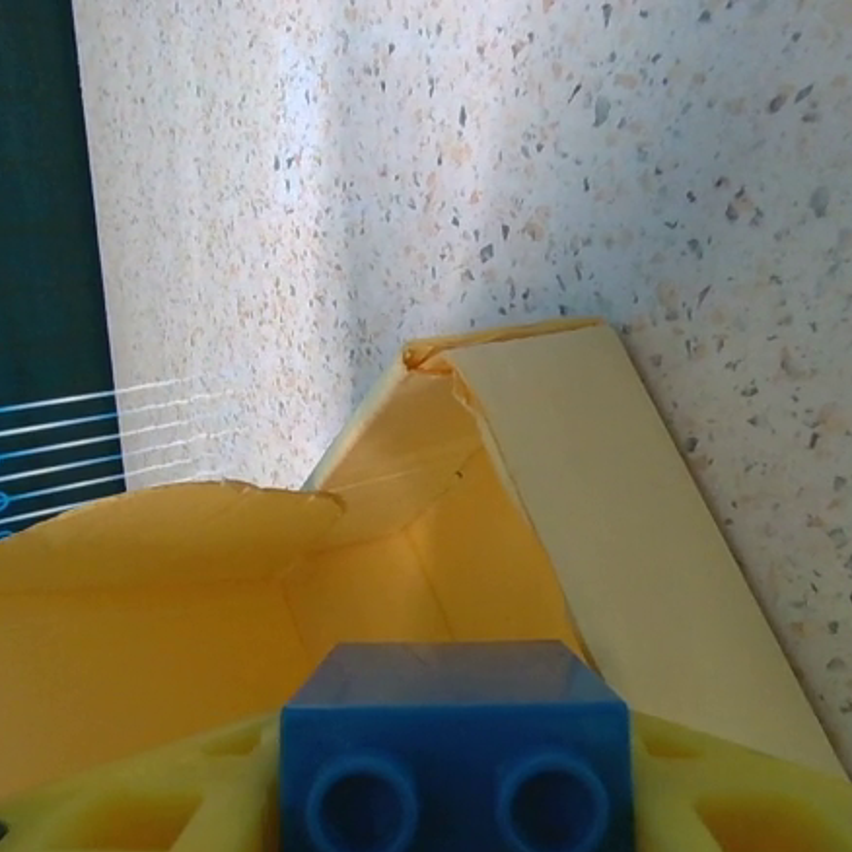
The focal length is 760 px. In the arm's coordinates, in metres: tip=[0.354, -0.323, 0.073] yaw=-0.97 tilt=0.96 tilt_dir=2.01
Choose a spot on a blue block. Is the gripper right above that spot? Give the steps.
Blue block: pixel (460, 782)
Going straight down, the gripper lands at: (676, 636)
Error right in the image ≈ 0.020 m (as if seen from straight overhead; perspective puts the point's pixel left of the landing spot)
Error up in the image ≈ 0.014 m (as if seen from straight overhead; perspective puts the point's pixel below the landing spot)
Image right, in the arm's axes = (cos(yaw), sin(yaw)) = (cos(-0.97), sin(-0.97)) = (0.565, -0.825)
Image up, in the arm's axes = (-sin(yaw), cos(yaw)) = (0.825, 0.565)
Move = error right × image right + error up × image up = 0.020 × (0.565, -0.825) + 0.014 × (0.825, 0.565) = (0.023, -0.009) m
Goal = tip + move = (0.354, -0.323) + (0.023, -0.009) = (0.377, -0.332) m
Distance to move = √(0.023² + (-0.009)²) = 0.025 m
Lined up (within 0.02 m)? 0.025 ≥ 0.02, so no
